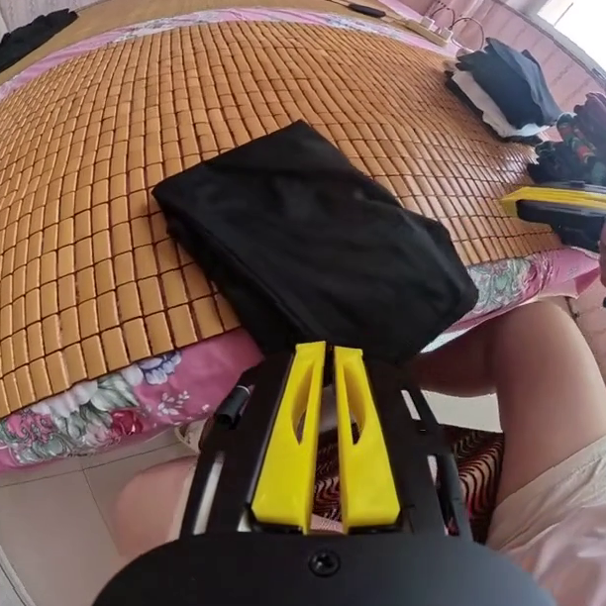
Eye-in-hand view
Is the spot at pixel (156, 324) nearer the camera than the spot at pixel (459, 176) is? (yes/no)
Answer: Yes
What is the distance between the spot at pixel (459, 176) and the spot at pixel (257, 335), measured point to point, in centimetres?
Answer: 51.3
How far does the camera sit from the spot at pixel (231, 312), in centimetres?
Answer: 31.1
Need depth of the spot at pixel (257, 335) from the camera. Answer in centimetres.
Answer: 30.4
What's the distance from my viewpoint to the spot at pixel (130, 136), in centimetres?
Answer: 38.7
What's the distance to the spot at pixel (142, 358) from the camera position, in centimetres?
Answer: 28.0
depth of the spot at pixel (554, 507)
Answer in centimetres.
Answer: 18.8
Q: distance between the spot at pixel (554, 507) and the spot at pixel (231, 312), in centimetres?
Answer: 47.4
